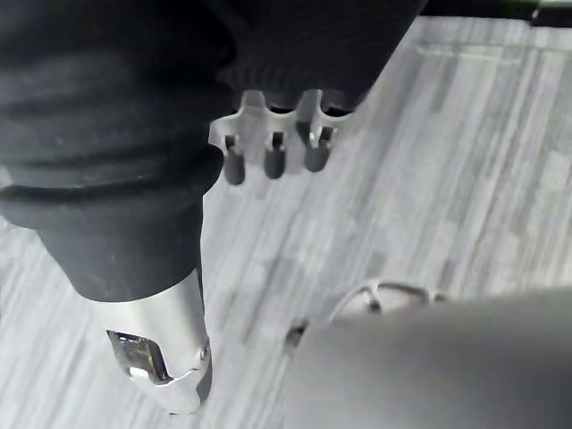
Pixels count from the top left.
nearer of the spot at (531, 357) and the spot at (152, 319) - the spot at (152, 319)
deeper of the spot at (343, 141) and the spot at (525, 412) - the spot at (343, 141)
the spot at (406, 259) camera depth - 55 centimetres
